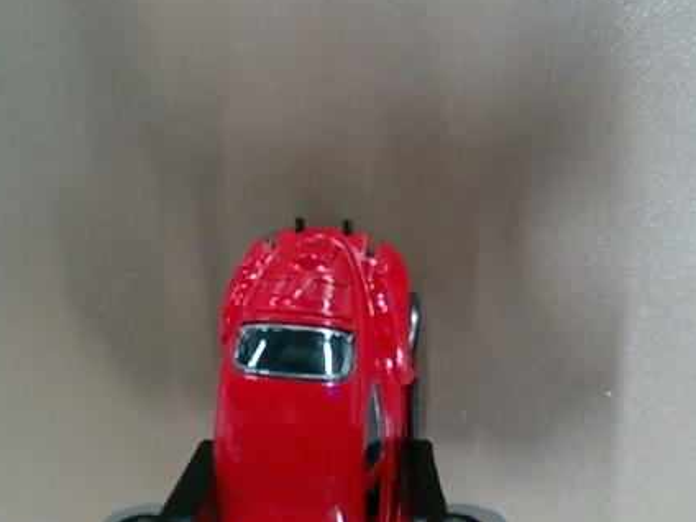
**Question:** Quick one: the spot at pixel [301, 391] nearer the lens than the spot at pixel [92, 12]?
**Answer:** yes

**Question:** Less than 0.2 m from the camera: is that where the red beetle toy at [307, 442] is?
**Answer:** yes

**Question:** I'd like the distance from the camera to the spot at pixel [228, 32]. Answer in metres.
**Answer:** Relative to the camera, the spot at pixel [228, 32] sits at a depth of 0.154 m.

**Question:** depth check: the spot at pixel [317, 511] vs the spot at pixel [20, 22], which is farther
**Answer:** Of the spot at pixel [317, 511] and the spot at pixel [20, 22], the one farther from the camera is the spot at pixel [20, 22].

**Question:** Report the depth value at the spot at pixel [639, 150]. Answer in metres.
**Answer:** The range from the camera to the spot at pixel [639, 150] is 0.141 m.

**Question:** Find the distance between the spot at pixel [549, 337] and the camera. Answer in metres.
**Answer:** The estimated depth of the spot at pixel [549, 337] from the camera is 0.158 m.

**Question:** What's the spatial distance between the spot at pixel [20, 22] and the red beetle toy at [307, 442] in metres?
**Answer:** Taking depth into account, the spot at pixel [20, 22] and the red beetle toy at [307, 442] are 0.132 m apart.

